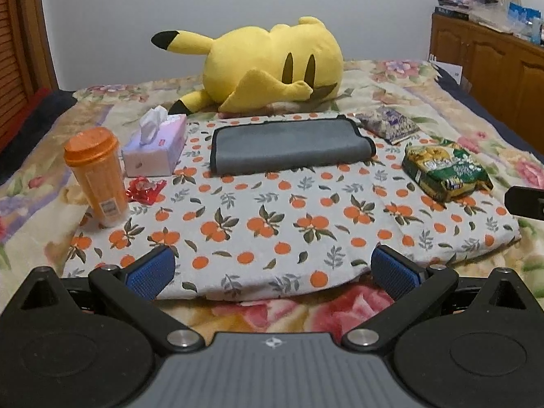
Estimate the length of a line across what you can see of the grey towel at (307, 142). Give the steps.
Real span ~ 31.1 cm
Opposite edges: (210, 153), (367, 136)
Span in the image = sqrt((367 - 210)**2 + (153 - 136)**2) = 158 px
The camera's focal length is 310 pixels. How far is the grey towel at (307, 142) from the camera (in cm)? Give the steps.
Distance from the camera = focal length * real span / span in the image = 310 * 31.1 / 158 = 61.0 cm
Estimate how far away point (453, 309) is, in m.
0.084
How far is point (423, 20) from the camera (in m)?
1.728
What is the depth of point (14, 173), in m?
0.500
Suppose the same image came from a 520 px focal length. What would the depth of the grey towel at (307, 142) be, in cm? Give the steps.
Distance from the camera = focal length * real span / span in the image = 520 * 31.1 / 158 = 102.4 cm
